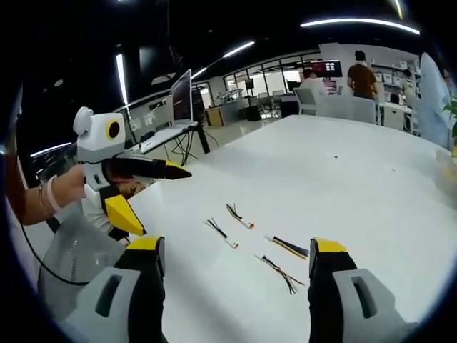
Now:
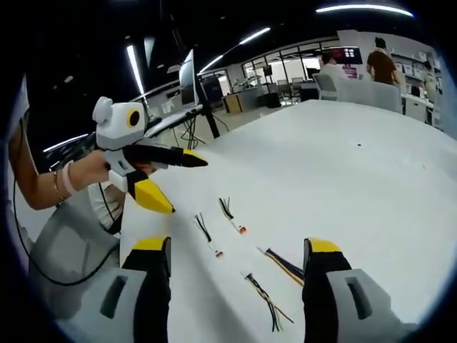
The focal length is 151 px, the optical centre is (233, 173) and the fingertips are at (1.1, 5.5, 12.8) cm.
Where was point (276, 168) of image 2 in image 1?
[270, 178]
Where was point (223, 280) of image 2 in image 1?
[243, 263]
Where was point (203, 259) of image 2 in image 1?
[222, 251]
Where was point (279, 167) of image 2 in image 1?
[272, 177]
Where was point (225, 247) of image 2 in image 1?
[239, 240]
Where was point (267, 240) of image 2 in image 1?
[273, 231]
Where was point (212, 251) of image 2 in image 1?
[229, 244]
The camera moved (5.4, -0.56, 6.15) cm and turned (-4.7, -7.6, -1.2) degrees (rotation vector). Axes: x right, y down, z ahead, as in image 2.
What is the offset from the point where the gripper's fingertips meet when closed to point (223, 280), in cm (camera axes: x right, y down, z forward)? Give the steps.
In image 1: (243, 263)
Lens distortion: too large to triangulate
Depth by eye ≈ 15.0 cm
Right of the camera ≈ -1.1 cm
Down from the camera ≈ 13.0 cm
Offset = (right, down, depth) − fingertips = (-1.1, 13.0, 15.0) − (1.1, 5.5, 12.8) = (-2.2, 7.5, 2.2) cm
Would closing now pinch that exact spot? no
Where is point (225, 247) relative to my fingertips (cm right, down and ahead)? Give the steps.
In image 1: (239, 240)
Lens distortion: small
Corrected for the turn = (239, 240) rotated by (4.7, 7.6, 1.2) degrees = (258, 227)
Parallax in x = 258 − 225 = 33 px
Pixels from centre = 258 − 233 = 25 px
Depth = (focal length × move right − pixels from centre × move ahead) / parallax = (151 × 5.4 − 25 × 6.15) / 33 = (815.4 − 153.75) / 33 = 661.65 / 33 = 20.1 cm
Right of the camera ≈ -1.2 cm
Down from the camera ≈ 10.8 cm
Offset = (right, down, depth) − fingertips = (-1.2, 10.8, 20.1) − (1.1, 5.5, 12.8) = (-2.3, 5.3, 7.3) cm
Would closing now pinch that exact spot? no
